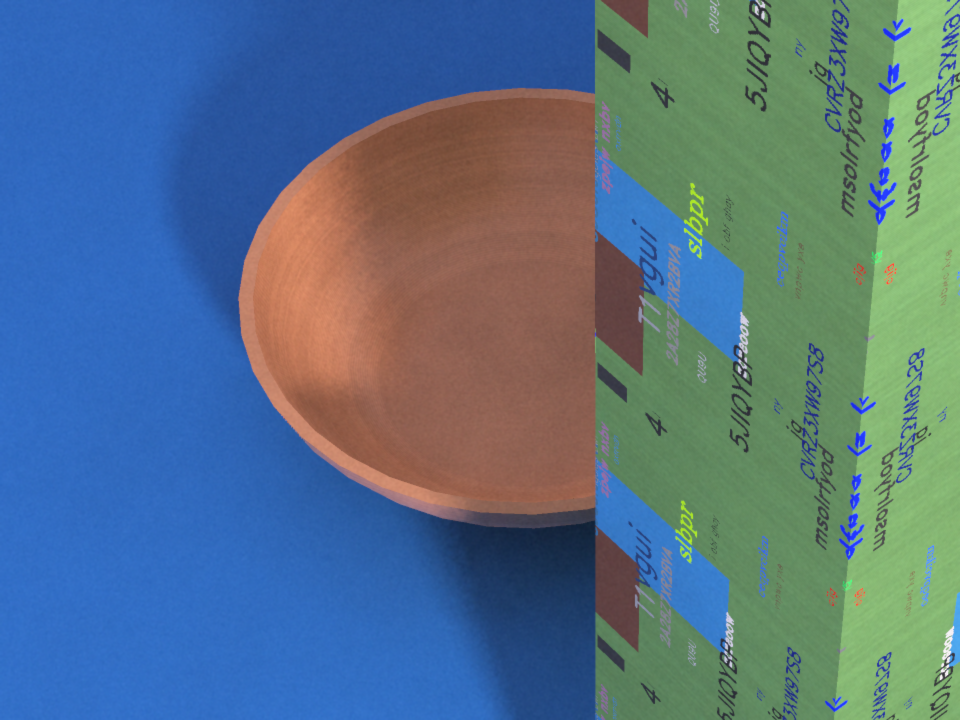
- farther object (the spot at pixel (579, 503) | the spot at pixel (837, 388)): spot at pixel (579, 503)
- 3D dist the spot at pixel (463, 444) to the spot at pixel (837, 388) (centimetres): 26.4
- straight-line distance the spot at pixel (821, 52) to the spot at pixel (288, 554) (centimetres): 30.6
